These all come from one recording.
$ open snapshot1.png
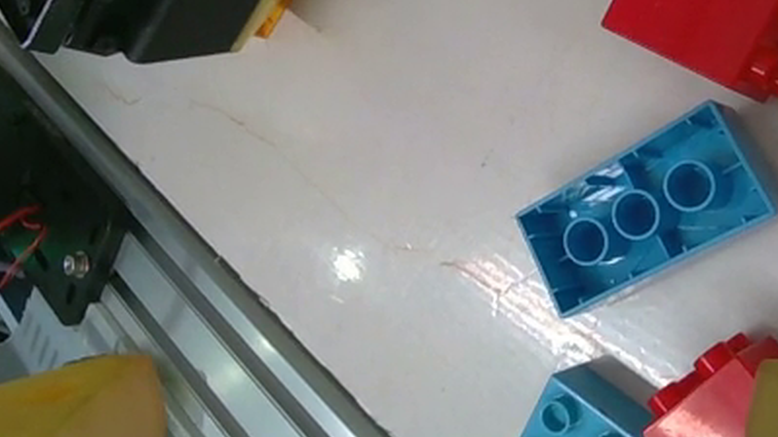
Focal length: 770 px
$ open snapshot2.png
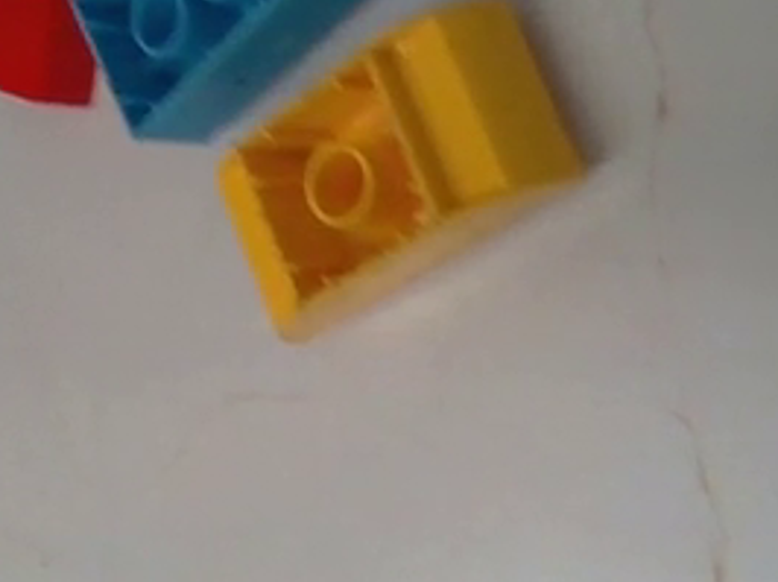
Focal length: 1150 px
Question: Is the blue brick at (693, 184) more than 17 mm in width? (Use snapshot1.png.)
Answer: yes

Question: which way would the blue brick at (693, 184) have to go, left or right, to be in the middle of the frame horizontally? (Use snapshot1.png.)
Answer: left

